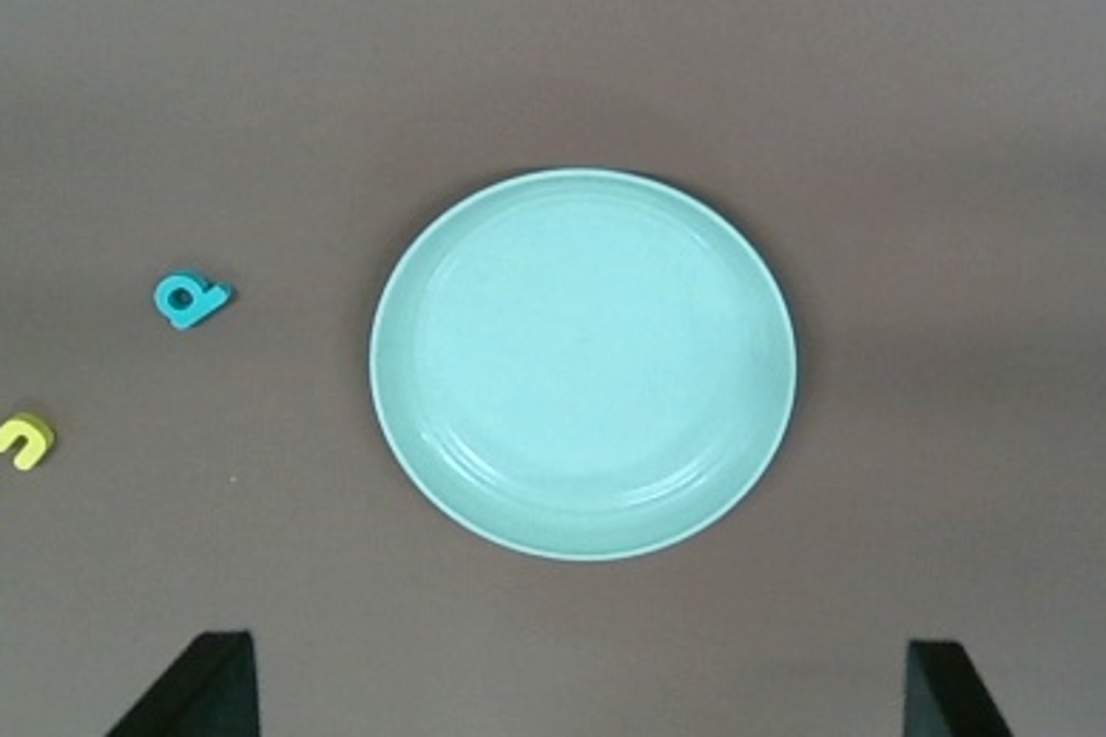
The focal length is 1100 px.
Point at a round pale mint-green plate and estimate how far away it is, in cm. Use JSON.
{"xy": [584, 342], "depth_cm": 53.2}
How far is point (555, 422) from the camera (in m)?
0.544
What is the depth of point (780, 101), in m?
0.500
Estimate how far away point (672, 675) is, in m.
0.596
